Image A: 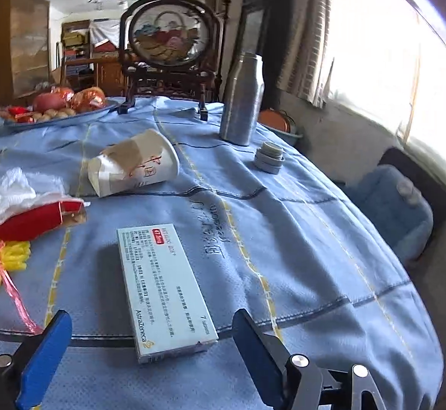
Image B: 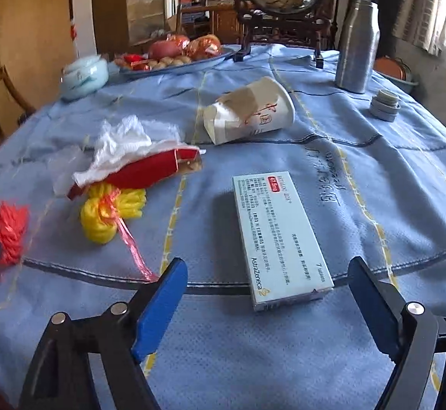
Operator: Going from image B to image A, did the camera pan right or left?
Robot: right
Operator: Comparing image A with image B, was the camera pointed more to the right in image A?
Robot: yes
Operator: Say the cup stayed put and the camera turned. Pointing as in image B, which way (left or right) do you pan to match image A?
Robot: right
